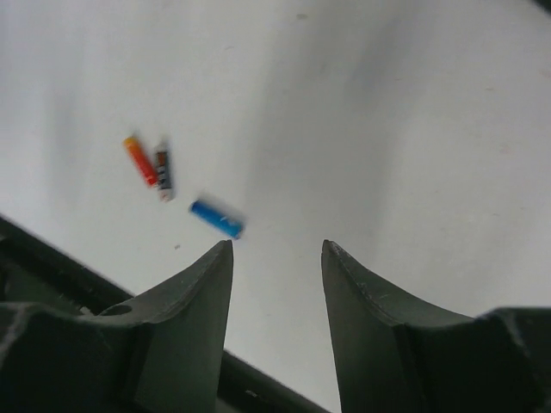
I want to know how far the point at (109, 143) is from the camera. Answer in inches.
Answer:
It's about 11.0 in away.
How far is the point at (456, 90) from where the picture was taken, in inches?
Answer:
7.5 in or so.
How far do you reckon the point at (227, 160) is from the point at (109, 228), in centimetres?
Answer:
The distance is about 13.2 cm.
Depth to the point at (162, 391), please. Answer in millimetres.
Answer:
It's about 67 mm away.
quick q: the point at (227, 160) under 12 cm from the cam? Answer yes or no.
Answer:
No
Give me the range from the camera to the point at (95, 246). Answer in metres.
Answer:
Depth: 0.302 m.
